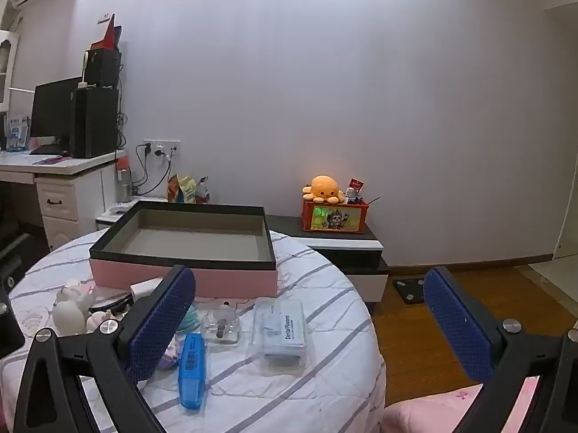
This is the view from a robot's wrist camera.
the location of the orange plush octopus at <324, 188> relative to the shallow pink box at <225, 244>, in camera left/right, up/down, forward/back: 236 millimeters to the right, 114 millimeters up and 857 millimeters forward
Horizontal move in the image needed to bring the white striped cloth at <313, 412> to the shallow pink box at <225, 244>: left.
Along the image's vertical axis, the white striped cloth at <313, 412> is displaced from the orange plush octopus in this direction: down.
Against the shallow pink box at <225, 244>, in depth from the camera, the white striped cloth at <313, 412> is closer.
